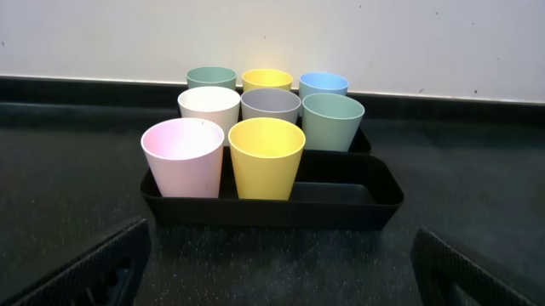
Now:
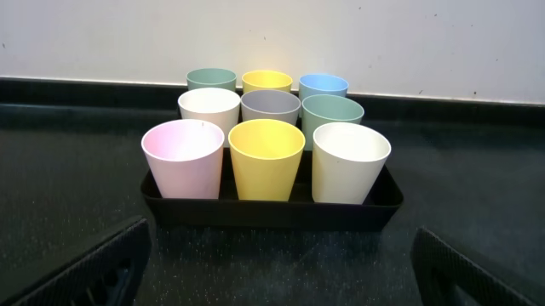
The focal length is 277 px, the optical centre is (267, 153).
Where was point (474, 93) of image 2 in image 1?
[475, 91]
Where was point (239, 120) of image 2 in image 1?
[239, 118]
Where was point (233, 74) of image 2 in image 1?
[233, 72]
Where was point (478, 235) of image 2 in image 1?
[478, 234]
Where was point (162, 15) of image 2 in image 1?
[161, 14]
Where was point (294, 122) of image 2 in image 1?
[294, 121]
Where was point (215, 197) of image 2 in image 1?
[215, 196]
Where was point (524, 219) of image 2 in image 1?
[525, 218]
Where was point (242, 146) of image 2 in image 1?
[242, 145]
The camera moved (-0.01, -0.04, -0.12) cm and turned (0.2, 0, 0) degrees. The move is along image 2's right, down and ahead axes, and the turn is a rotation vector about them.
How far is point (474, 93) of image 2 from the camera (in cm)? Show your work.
In image 1: (475, 91)
Lens distortion: small
With the camera's turn undone = (475, 91) rotated by (-0.2, 0, 0) degrees = (475, 92)
Disparity in x = 475 − 474 = 1 px, too small to triangulate
Depth by eye ≈ 55.7 cm
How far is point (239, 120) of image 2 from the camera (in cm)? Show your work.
In image 1: (239, 118)
Lens distortion: small
With the camera's turn undone = (239, 118) rotated by (-0.2, 0, 0) degrees = (239, 119)
Disparity in y = 119 − 120 = -1 px, too small to triangulate
Depth by eye ≈ 38.1 cm
